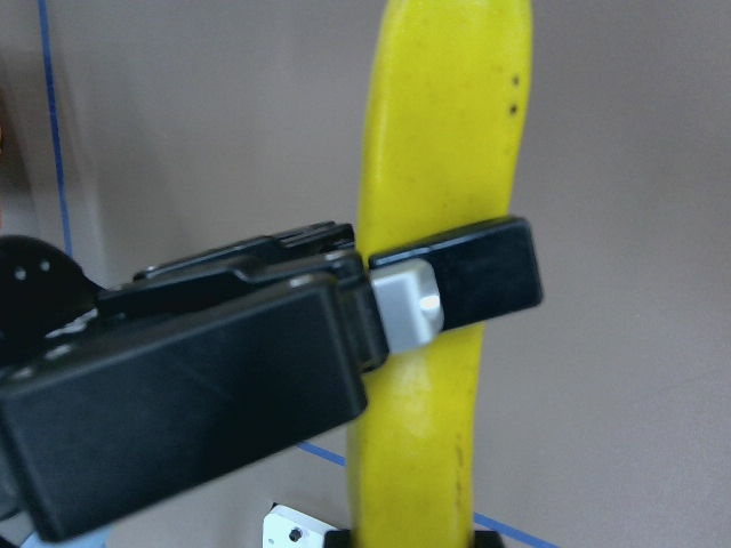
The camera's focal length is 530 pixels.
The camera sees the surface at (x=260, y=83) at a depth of 0.39 meters.
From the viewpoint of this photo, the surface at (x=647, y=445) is 0.35 meters away.
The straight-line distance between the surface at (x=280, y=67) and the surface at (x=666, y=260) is 0.29 meters.
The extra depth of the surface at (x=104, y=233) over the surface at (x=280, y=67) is 0.14 meters.
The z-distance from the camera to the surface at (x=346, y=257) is 0.11 meters.
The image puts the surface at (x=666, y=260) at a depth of 0.31 meters.
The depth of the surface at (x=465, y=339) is 0.13 meters.
